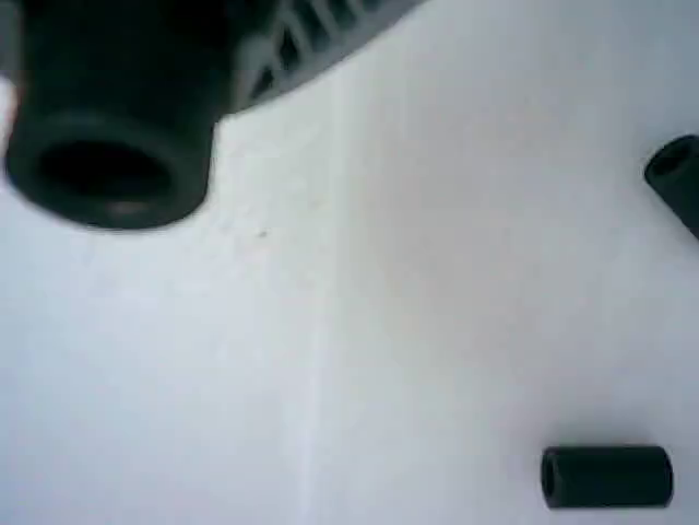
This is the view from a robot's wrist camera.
distance from camera to the spot at [545, 442] = 10.6 inches
the spot at [603, 464] observed depth = 9.9 inches
lens-to-spot at [81, 407] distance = 10.7 inches
depth at the spot at [97, 400] = 10.8 inches
camera-to-spot at [56, 419] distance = 10.6 inches
